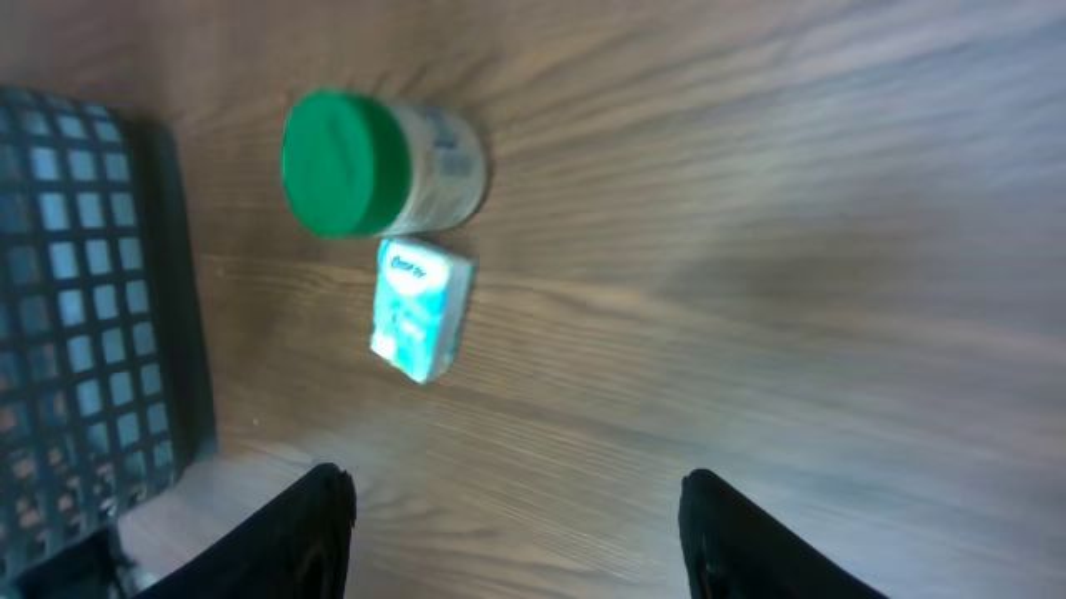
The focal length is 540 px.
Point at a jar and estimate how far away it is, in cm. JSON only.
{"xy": [383, 160], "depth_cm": 22.9}
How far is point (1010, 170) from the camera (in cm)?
18.1
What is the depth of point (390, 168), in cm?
23.2
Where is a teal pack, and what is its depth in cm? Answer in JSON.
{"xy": [423, 275], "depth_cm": 29.6}
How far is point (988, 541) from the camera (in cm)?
20.2
